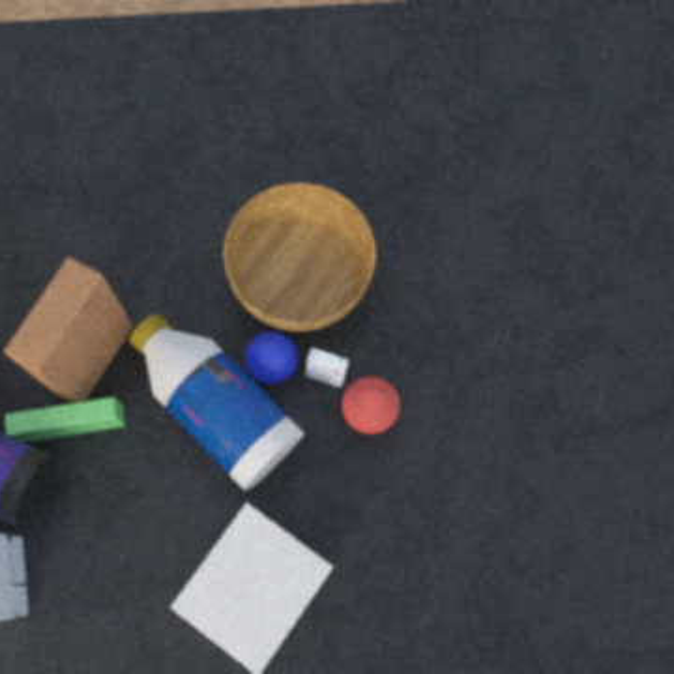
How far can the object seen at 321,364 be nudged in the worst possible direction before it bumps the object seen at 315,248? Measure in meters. 0.020
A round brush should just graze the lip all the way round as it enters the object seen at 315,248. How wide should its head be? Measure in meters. 0.113
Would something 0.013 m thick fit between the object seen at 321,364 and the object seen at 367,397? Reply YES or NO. NO
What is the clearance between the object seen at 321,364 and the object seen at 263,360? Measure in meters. 0.010
